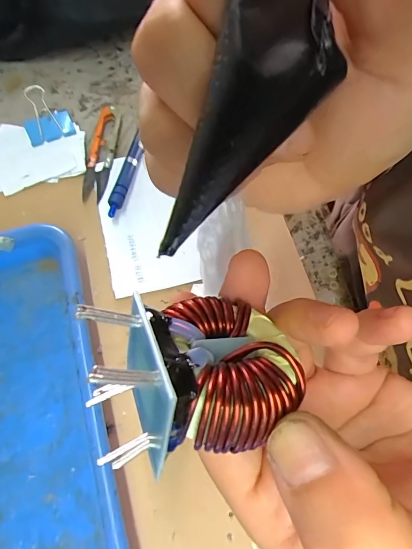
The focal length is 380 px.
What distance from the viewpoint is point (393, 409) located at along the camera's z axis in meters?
0.13

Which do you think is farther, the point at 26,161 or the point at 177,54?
the point at 26,161

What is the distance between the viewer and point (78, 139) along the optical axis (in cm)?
34.4

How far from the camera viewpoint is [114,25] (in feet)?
1.19

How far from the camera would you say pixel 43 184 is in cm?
33.1

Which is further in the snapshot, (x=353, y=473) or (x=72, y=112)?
(x=72, y=112)

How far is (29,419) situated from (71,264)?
113 mm

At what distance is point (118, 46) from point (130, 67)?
0.03m

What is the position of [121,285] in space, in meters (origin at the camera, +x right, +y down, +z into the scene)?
(-0.067, 0.009, 0.300)

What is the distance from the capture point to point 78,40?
0.38m

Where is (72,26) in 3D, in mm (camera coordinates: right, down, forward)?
(-129, -240, 367)

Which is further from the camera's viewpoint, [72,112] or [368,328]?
[72,112]

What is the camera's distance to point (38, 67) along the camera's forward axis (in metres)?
0.38

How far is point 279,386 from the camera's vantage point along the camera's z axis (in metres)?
0.09

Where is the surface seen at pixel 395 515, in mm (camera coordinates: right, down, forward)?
(37, 46, 73)

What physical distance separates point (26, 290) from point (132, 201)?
4.38 inches

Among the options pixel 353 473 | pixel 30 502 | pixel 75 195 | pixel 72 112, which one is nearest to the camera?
pixel 353 473

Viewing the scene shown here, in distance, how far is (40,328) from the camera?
0.931 feet

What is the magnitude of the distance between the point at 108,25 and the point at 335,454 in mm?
414

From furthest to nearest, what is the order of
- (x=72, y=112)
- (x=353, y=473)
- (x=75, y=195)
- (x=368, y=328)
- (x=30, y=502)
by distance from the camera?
(x=72, y=112)
(x=75, y=195)
(x=30, y=502)
(x=368, y=328)
(x=353, y=473)

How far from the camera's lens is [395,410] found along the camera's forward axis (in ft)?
0.43

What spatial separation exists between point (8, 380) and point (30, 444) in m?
0.05

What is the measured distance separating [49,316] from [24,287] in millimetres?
33
